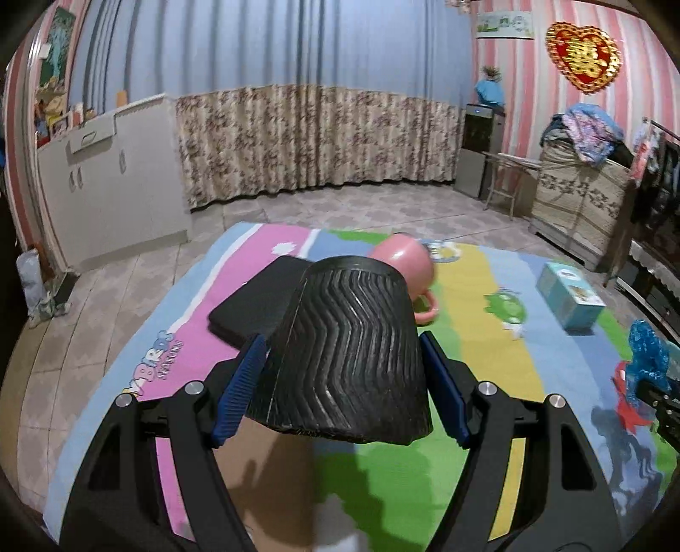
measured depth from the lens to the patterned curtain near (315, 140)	2.05 m
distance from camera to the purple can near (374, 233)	no purple can visible
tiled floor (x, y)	(340, 208)
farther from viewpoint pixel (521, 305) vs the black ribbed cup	pixel (521, 305)
